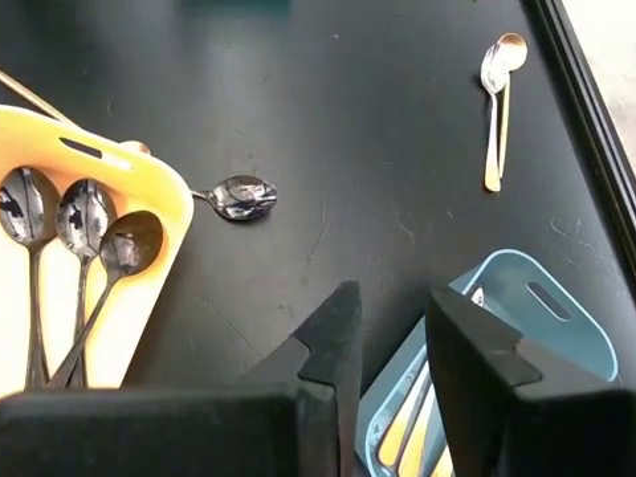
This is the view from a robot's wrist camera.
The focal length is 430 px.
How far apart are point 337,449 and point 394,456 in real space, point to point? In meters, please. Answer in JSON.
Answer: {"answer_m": 0.317}
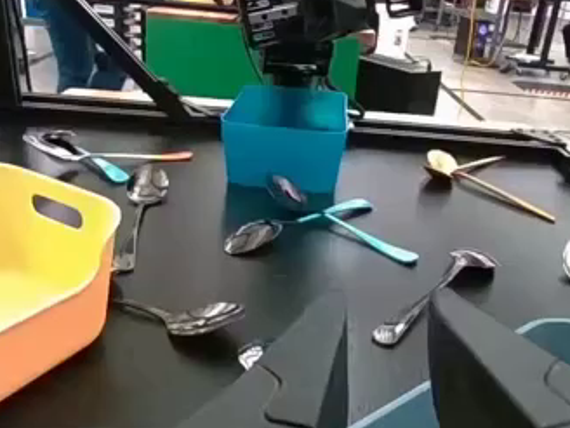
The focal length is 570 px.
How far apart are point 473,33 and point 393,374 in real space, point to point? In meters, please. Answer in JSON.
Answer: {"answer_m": 4.485}
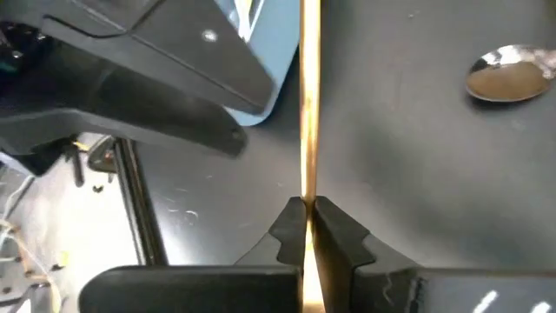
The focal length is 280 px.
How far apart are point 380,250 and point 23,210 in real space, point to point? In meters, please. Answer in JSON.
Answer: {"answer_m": 4.309}
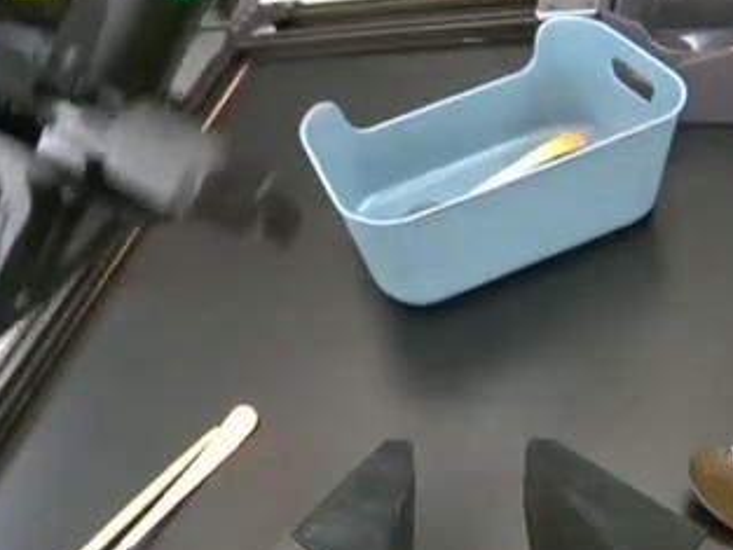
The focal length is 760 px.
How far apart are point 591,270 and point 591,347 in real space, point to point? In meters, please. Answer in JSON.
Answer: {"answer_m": 0.060}
